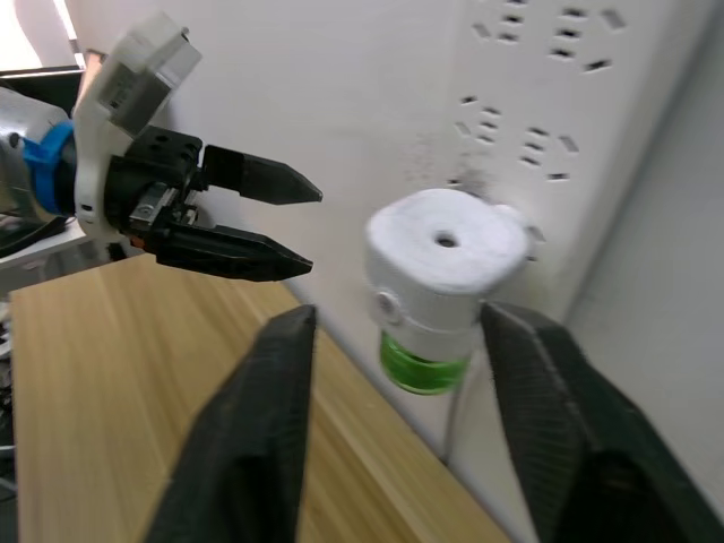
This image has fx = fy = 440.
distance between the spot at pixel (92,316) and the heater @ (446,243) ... 19.8 inches
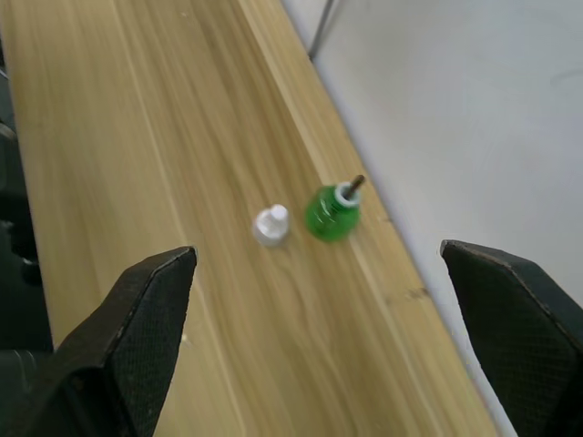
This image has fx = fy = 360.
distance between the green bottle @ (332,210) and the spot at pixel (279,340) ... 4.3 inches
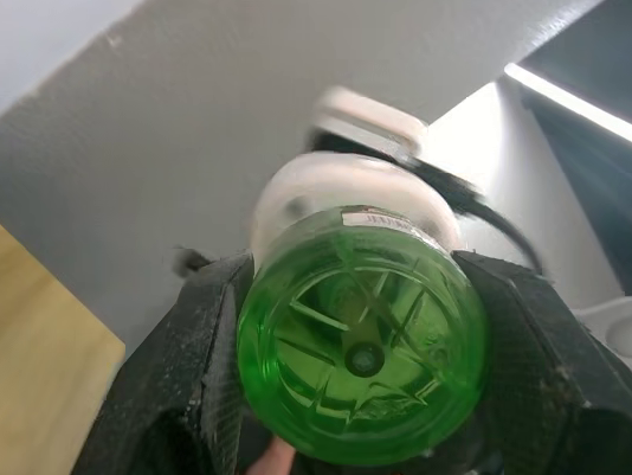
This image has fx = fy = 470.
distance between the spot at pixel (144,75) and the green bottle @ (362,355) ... 25.0 inches
